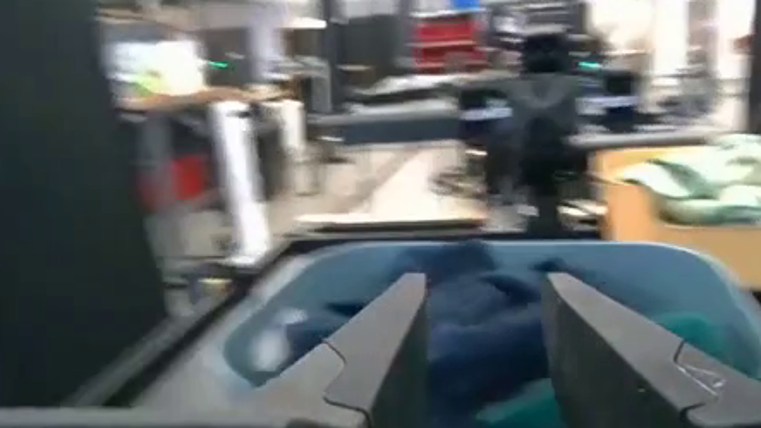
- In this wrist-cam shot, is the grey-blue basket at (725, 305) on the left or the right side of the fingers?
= right
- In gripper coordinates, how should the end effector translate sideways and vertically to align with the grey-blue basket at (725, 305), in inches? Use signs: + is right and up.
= [5.9, -4.2]
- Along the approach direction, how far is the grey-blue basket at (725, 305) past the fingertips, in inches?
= 6.8
